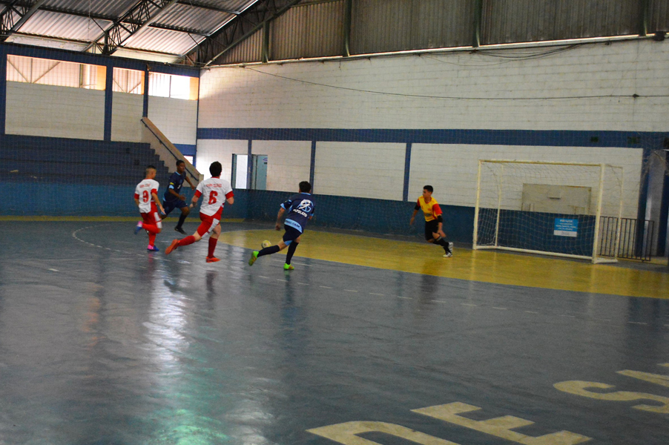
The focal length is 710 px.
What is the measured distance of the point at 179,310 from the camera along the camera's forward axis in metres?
9.51

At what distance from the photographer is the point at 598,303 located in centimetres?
1234

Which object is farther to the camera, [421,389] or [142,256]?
[142,256]

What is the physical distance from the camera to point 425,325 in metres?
9.47

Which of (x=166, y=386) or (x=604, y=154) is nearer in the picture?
(x=166, y=386)

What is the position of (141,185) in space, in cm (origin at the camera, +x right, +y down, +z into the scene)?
(-431, -84, 1580)

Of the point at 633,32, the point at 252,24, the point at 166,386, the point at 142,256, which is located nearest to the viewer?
the point at 166,386

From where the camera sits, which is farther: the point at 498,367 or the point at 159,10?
the point at 159,10

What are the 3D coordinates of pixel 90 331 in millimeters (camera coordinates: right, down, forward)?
(-2752, 1227, 8000)

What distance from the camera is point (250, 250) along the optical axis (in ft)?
59.1

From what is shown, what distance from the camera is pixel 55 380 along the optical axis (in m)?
6.04

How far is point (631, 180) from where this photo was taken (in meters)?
20.9

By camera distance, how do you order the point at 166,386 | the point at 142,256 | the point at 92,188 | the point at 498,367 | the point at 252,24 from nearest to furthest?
the point at 166,386
the point at 498,367
the point at 142,256
the point at 92,188
the point at 252,24

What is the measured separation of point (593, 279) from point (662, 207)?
6338 millimetres

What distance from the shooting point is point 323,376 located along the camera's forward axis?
6.65 meters

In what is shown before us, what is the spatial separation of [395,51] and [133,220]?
11.8 metres

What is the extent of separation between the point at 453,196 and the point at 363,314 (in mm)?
15777

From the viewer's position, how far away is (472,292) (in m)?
12.8

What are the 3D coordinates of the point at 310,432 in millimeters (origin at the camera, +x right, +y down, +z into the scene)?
(-174, 1515, 5102)

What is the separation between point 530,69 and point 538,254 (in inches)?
241

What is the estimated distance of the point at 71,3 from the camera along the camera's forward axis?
28.9m

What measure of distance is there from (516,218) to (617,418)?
18.1 metres

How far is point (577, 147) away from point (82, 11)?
2057 cm
